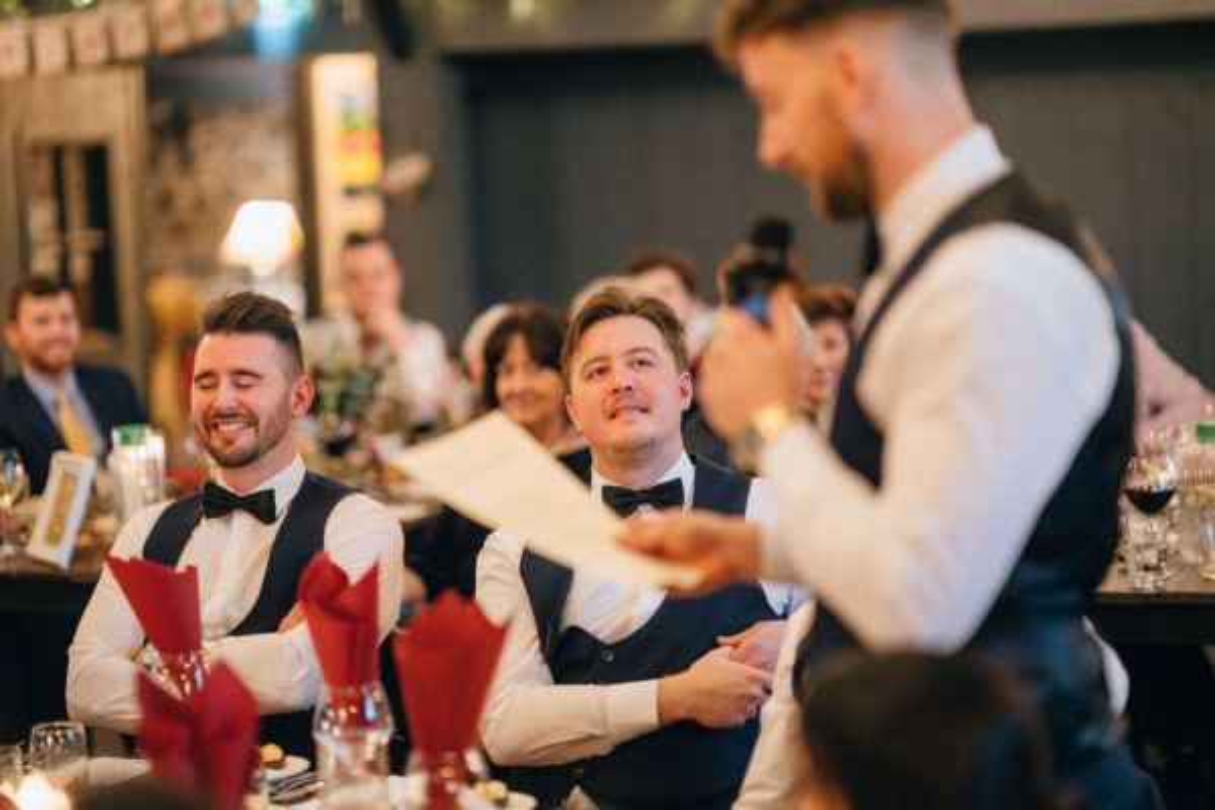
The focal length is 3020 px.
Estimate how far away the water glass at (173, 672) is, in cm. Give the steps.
Edges: (140, 666), (207, 666)
Real size ~ 8.9 cm
Size in pixels = 207 - 140 = 67 px
Depth = focal length * real size / size in pixels = 3020 * 8.9 / 67 = 401.2 cm
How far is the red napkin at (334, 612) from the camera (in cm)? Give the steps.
Edges: (326, 554), (329, 689)
Real size ~ 16.0 cm
Size in pixels = sqrt((329 - 326)**2 + (689 - 554)**2) = 135 px
Depth = focal length * real size / size in pixels = 3020 * 16.0 / 135 = 357.9 cm
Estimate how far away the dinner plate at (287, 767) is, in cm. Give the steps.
Edges: (264, 774), (309, 760)
Real size ~ 6.8 cm
Size in pixels = sqrt((309 - 264)**2 + (774 - 760)**2) = 47 px
Depth = focal length * real size / size in pixels = 3020 * 6.8 / 47 = 436.9 cm
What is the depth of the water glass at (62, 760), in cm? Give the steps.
Edges: (68, 720), (68, 791)
Real size ~ 10.1 cm
Size in pixels = 791 - 720 = 71 px
Depth = focal length * real size / size in pixels = 3020 * 10.1 / 71 = 429.6 cm
